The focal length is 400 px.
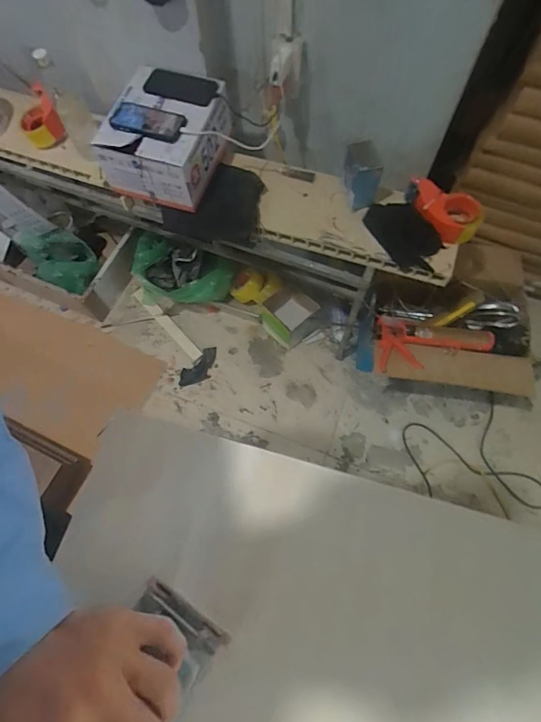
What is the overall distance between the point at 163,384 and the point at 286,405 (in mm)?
417

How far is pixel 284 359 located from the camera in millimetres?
1352

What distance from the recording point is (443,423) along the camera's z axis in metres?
1.241

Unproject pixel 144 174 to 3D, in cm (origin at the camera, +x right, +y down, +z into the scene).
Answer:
(-27.6, -40.7, 87.5)

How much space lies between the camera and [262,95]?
3.107ft

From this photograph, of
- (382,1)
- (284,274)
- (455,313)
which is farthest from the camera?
(284,274)

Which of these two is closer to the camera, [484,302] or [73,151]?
[73,151]

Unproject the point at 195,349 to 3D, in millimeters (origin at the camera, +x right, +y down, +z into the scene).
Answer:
(-258, -41, 1378)

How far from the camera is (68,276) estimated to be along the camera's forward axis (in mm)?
1276

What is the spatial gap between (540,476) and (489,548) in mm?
953

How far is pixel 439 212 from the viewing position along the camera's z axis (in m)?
0.865

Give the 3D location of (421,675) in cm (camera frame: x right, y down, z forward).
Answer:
(14.7, 30.4, 38.8)

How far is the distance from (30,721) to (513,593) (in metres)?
0.415

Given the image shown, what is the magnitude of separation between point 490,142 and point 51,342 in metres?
1.486

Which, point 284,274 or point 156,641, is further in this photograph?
point 284,274

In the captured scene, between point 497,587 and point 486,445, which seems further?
point 486,445

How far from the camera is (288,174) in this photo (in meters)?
0.967

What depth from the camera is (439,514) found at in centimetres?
41.4

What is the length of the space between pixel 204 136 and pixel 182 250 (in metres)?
0.453

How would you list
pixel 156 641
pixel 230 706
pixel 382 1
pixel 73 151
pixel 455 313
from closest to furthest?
1. pixel 156 641
2. pixel 230 706
3. pixel 382 1
4. pixel 73 151
5. pixel 455 313

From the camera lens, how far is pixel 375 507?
1.401 ft

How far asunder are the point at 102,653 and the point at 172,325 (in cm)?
122.0

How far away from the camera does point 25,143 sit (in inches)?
39.83
